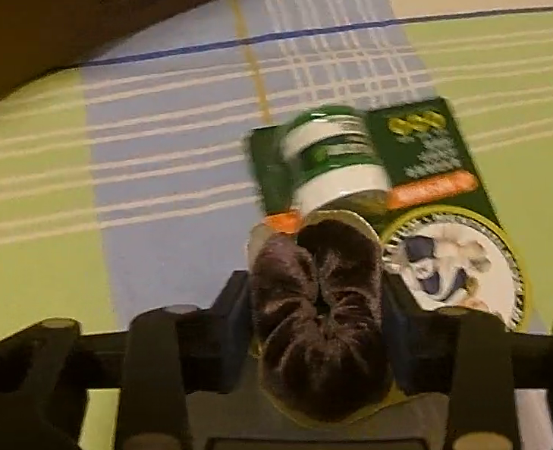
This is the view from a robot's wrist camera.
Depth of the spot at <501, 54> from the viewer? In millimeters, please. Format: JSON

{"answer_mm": 250}

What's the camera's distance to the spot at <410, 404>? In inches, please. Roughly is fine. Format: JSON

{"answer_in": 7}

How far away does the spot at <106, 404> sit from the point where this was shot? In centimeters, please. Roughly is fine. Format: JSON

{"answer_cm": 17}

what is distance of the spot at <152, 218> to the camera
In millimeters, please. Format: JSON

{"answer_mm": 198}

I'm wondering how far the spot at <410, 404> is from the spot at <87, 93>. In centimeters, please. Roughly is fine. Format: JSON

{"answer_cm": 17}

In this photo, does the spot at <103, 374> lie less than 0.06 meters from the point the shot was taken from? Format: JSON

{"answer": false}

